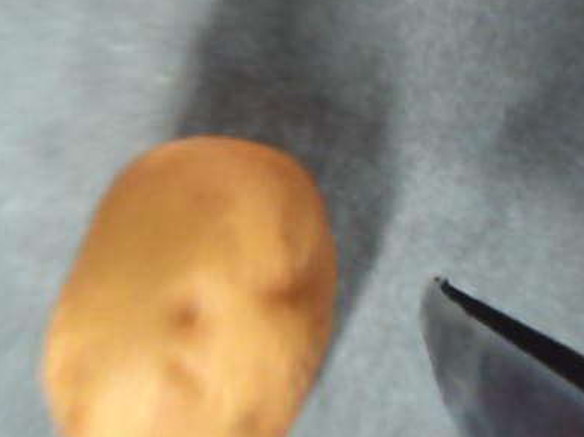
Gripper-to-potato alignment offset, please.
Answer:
0.001 m to the left and 0.007 m down, then it's aligned.
